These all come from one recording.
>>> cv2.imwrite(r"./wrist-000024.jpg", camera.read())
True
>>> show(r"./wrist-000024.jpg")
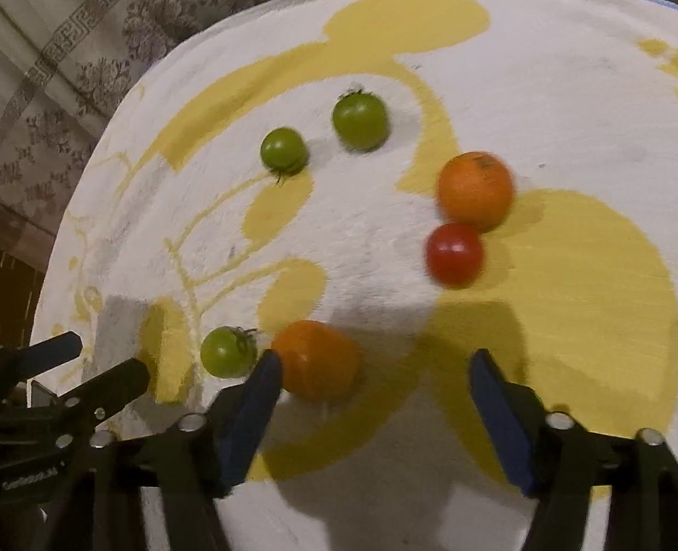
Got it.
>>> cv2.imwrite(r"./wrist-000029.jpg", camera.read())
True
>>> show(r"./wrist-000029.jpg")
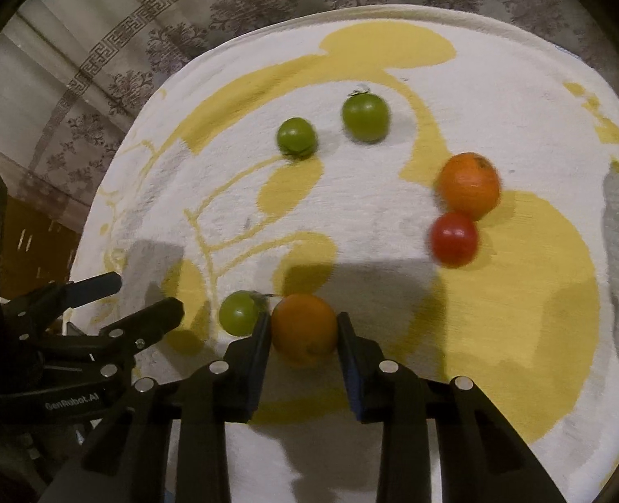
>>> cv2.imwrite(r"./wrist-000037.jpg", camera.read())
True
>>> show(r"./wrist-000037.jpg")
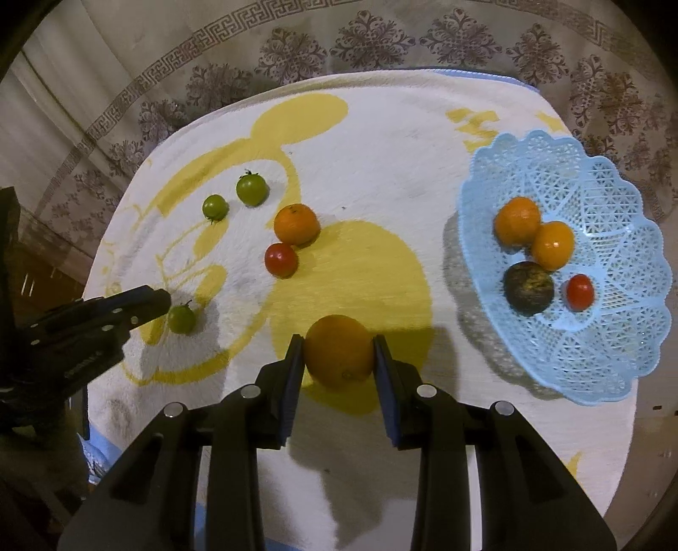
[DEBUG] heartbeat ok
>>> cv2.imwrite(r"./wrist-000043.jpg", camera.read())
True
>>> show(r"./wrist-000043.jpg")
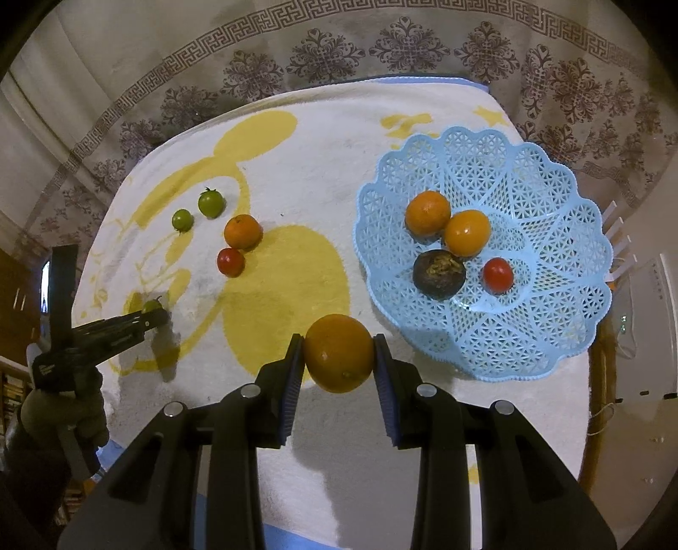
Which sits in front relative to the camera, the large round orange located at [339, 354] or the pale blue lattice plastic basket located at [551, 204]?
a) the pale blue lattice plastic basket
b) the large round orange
b

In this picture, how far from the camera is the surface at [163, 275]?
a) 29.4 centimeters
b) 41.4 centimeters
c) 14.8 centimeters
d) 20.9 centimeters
a

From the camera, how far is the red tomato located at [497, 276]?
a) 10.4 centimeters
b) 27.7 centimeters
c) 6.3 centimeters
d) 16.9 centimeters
d

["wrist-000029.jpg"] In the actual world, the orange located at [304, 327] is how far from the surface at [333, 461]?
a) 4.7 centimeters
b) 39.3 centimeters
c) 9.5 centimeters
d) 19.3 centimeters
c

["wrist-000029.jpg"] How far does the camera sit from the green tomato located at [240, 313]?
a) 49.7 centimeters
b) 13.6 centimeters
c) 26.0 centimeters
b

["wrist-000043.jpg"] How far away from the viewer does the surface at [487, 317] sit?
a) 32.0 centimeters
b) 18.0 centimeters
b

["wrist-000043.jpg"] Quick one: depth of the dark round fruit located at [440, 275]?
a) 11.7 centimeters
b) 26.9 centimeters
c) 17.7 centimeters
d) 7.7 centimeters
c

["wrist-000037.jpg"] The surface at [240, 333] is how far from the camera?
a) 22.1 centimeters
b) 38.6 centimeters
a

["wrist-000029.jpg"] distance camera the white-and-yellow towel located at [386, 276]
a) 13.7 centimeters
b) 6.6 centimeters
a

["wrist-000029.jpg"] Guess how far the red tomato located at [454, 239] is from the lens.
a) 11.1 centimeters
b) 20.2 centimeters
a

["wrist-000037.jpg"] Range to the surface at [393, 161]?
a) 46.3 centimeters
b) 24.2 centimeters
b

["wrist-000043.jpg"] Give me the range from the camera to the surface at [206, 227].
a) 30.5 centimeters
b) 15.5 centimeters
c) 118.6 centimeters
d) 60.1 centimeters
a

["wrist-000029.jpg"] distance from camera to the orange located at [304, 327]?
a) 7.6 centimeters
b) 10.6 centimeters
b

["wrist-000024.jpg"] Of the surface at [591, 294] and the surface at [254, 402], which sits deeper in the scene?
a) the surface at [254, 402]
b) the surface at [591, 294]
b

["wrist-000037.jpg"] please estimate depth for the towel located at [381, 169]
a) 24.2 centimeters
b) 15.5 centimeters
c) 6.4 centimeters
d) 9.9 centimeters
a

